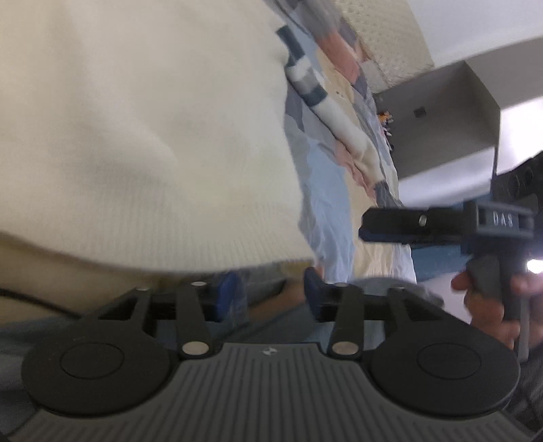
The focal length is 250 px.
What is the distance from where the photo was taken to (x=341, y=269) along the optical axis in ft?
1.310

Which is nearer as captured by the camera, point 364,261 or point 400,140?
point 364,261

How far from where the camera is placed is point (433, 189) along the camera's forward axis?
1678 mm

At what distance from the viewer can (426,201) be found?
1794 millimetres

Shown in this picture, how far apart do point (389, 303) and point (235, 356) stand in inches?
2.36

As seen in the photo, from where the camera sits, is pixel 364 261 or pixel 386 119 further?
pixel 386 119

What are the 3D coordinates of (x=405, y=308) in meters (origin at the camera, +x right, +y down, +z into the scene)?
(0.049, 0.035, 0.079)

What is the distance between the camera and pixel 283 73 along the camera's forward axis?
0.383 meters

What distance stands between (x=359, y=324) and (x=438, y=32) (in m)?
1.811

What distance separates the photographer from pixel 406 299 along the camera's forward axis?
86mm

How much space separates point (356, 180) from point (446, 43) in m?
1.459

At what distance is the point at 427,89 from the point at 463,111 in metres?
0.347

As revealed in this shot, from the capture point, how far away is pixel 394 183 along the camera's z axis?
1.077 metres

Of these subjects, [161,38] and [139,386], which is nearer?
[139,386]

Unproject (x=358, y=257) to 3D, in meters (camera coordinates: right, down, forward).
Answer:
(0.170, 0.085, 0.471)

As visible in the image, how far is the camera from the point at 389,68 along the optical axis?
1258mm

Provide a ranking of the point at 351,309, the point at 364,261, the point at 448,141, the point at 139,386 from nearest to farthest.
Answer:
1. the point at 139,386
2. the point at 351,309
3. the point at 364,261
4. the point at 448,141

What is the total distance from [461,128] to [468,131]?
69 millimetres

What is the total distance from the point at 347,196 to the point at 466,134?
158.4cm

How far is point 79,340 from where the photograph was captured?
52mm

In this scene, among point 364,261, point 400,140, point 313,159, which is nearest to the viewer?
point 313,159

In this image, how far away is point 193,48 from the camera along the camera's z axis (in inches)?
9.22

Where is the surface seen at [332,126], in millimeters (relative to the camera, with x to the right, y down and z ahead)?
(145, -207, 574)
